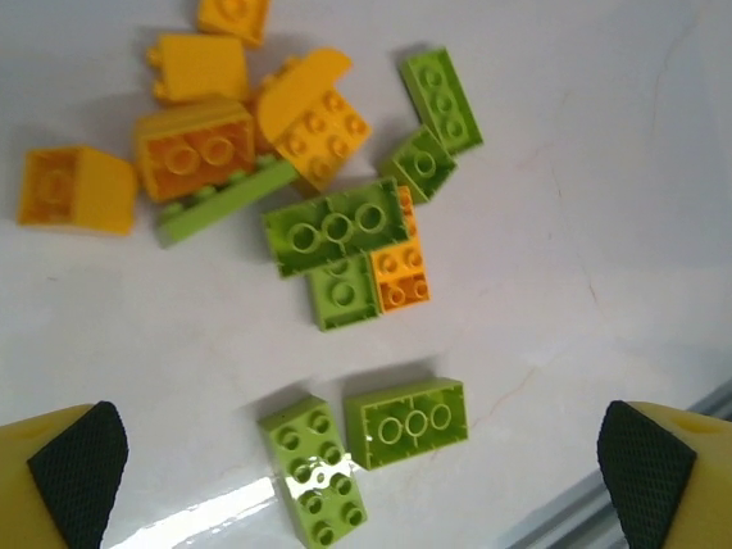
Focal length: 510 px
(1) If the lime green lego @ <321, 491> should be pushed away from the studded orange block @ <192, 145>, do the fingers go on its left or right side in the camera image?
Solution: left
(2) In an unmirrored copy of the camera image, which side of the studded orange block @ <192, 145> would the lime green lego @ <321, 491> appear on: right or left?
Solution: right
